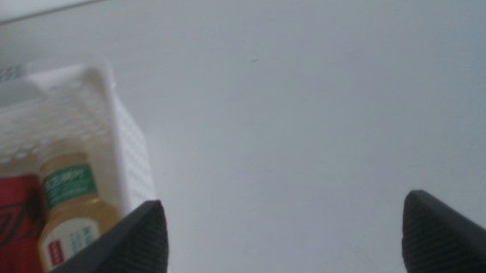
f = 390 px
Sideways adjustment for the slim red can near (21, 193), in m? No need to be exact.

0.22 left

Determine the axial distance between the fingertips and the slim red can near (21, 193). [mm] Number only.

198

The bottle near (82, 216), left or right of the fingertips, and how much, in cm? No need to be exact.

16 left

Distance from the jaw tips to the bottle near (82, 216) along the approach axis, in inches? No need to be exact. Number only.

7

